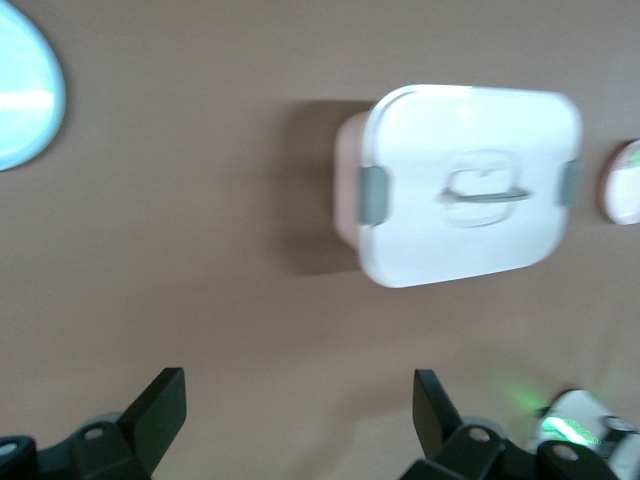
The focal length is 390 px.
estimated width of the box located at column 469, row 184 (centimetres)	24.1
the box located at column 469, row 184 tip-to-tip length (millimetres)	340
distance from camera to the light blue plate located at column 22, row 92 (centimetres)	41.2
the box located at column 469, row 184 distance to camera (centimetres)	48.0
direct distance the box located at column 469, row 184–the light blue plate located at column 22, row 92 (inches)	20.3
